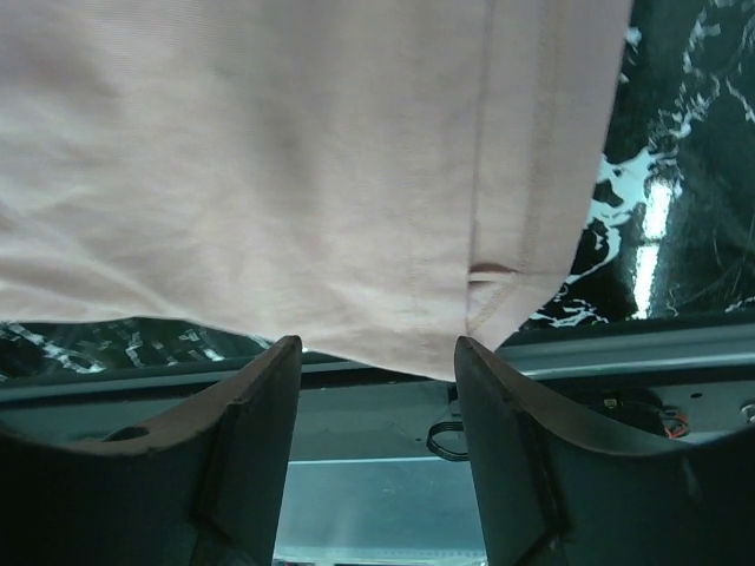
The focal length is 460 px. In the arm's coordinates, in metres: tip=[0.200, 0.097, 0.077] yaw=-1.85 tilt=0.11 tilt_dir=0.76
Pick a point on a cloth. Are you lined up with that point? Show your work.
Cloth: pixel (352, 176)
Spot straight below the gripper: (393, 205)
Error right in the image ≈ -0.018 m
Error up in the image ≈ 0.015 m
Image right, in the arm's axes = (cos(yaw), sin(yaw)) = (cos(-1.85), sin(-1.85)) = (-0.276, -0.961)
Image up, in the arm's axes = (-sin(yaw), cos(yaw)) = (0.961, -0.276)
Move = error right × image right + error up × image up = -0.018 × (-0.276, -0.961) + 0.015 × (0.961, -0.276) = (0.019, 0.013) m
Goal = tip + move = (0.200, 0.097) + (0.019, 0.013) = (0.219, 0.110) m
Length of the move = √(0.019² + 0.013²) = 0.023 m
Lined up (within 0.02 m)? 0.023 ≥ 0.02, so no
